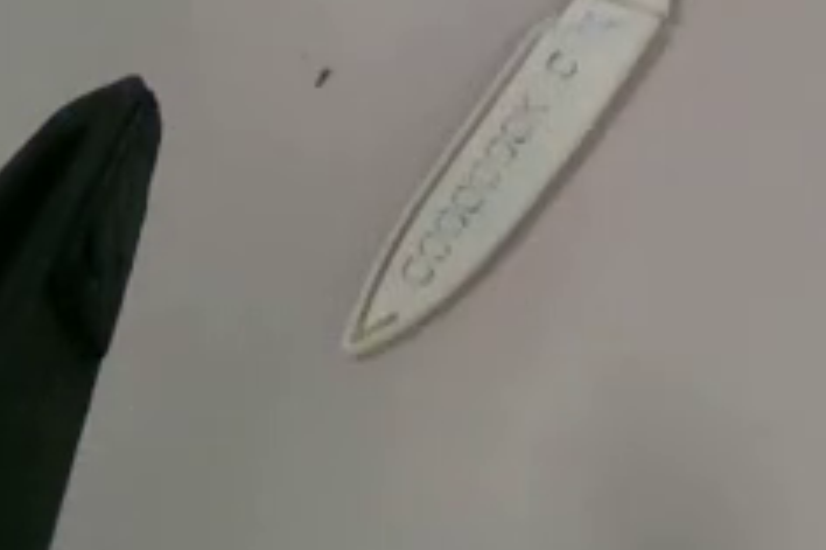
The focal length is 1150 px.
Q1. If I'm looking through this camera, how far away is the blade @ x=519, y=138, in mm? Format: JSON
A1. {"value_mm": 274}

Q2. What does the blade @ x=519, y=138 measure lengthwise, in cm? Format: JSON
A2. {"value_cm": 10.5}

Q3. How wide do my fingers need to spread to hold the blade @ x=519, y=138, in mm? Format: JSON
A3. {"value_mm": 26}

